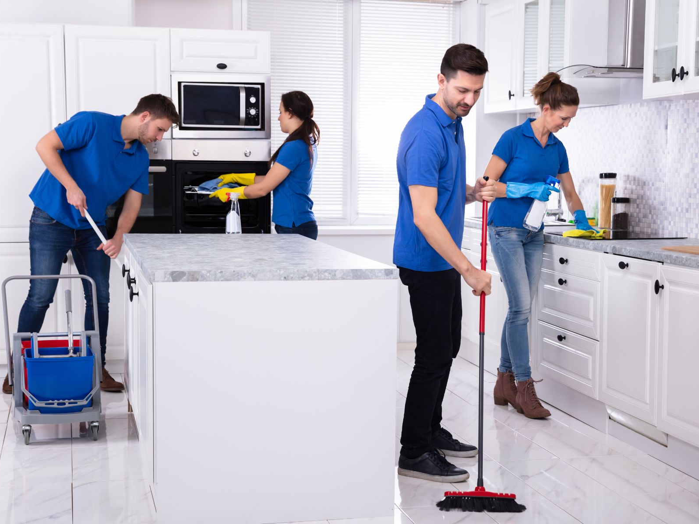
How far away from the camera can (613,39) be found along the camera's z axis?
3.65 meters

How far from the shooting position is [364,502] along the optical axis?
2.40 metres

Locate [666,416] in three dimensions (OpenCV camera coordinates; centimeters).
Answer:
(116, 57, 294)

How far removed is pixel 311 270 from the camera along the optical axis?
2266 millimetres

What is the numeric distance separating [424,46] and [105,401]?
3051mm

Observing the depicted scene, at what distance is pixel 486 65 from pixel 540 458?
1521 mm

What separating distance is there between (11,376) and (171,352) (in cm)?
144

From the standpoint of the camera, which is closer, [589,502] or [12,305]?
[589,502]

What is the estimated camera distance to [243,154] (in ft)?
13.8

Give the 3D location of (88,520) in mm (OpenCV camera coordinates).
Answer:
(-799, 794, 2450)

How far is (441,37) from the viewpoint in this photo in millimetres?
5292

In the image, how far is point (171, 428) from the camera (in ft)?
7.27

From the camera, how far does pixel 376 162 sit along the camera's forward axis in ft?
17.3

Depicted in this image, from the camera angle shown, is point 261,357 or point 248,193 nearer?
point 261,357

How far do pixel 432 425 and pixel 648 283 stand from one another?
98 centimetres

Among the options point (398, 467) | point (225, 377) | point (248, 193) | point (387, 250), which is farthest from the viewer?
point (387, 250)

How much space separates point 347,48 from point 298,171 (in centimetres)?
156

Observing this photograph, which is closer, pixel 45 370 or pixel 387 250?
pixel 45 370

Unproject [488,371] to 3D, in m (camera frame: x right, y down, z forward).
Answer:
(0.77, 0.60, 4.39)

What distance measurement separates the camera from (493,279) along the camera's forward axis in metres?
4.26

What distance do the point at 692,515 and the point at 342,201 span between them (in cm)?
320

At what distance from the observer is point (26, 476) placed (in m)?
2.82

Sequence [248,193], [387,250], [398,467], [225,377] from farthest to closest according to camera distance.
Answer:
1. [387,250]
2. [248,193]
3. [398,467]
4. [225,377]
